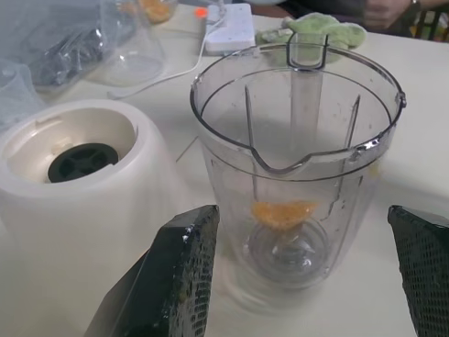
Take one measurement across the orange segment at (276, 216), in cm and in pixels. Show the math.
Real size: about 3.4 cm
Edge pixels: (255, 217), (311, 215)
Size in pixels = sqrt((311 - 255)^2 + (217 - 215)^2) = 56 px
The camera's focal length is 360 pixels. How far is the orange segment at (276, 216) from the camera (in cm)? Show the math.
Depth = focal length * real size / size in pixels = 360 * 3.4 / 56 = 21.9 cm
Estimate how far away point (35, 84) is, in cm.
52.4
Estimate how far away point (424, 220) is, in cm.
8.2
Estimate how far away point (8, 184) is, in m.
0.21
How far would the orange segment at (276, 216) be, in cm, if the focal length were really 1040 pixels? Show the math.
Depth = focal length * real size / size in pixels = 1040 * 3.4 / 56 = 63.1 cm
